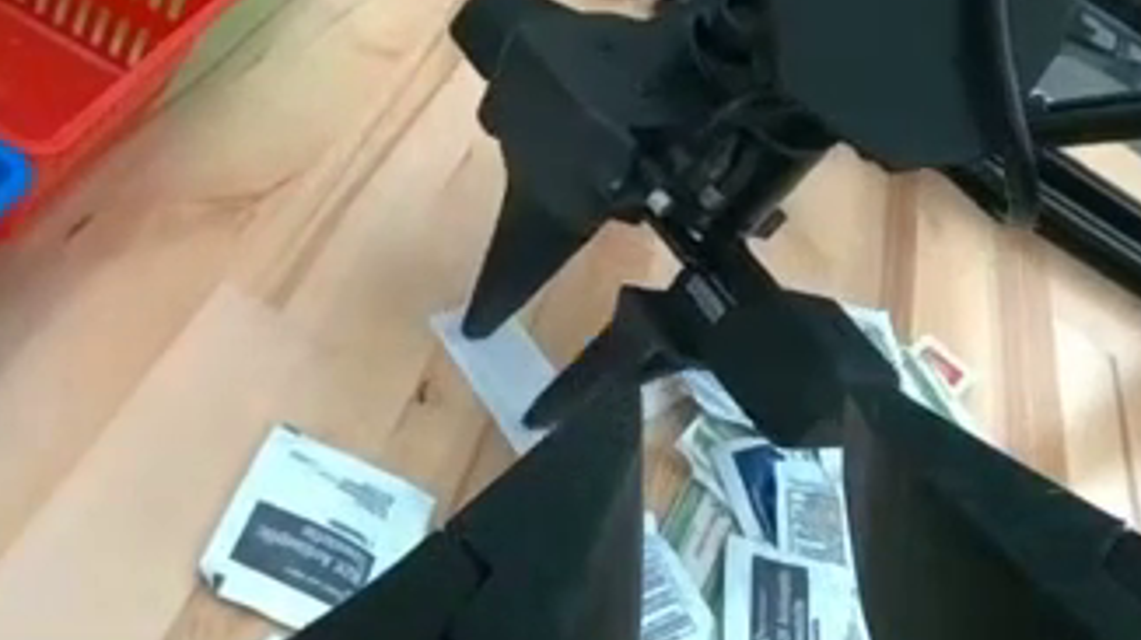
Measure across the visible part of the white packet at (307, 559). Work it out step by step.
Real span: about 5.4 cm
Endpoints: (277, 621), (358, 458)
Span in pixels = sqrt((358 - 277)^2 + (621 - 458)^2) = 182 px
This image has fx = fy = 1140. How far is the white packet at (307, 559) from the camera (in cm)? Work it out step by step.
Distance from the camera = focal length * real span / span in pixels = 1140 * 5.4 / 182 = 33.8 cm
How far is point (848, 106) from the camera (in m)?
0.245
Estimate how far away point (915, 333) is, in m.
0.532
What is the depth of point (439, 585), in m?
0.066
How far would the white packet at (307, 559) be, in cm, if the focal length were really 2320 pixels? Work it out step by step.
Distance from the camera = focal length * real span / span in pixels = 2320 * 5.4 / 182 = 68.8 cm
